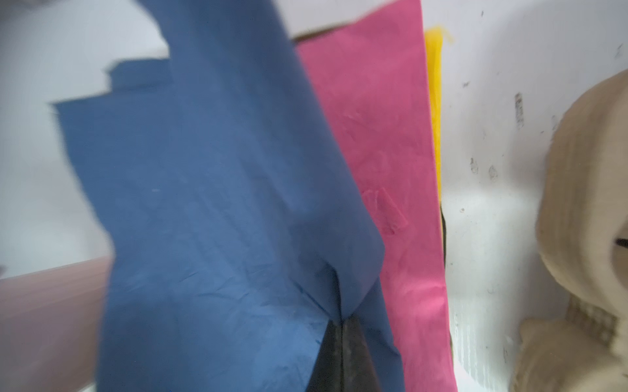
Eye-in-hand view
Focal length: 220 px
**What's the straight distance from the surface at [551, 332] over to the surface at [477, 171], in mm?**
91 mm.

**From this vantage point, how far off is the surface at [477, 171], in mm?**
151 mm.

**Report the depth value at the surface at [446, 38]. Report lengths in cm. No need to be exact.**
15 cm.

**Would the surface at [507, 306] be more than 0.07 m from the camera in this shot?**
Yes.

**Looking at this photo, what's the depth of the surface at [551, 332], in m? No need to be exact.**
0.11 m.

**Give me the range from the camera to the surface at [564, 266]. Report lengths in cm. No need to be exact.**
10 cm.

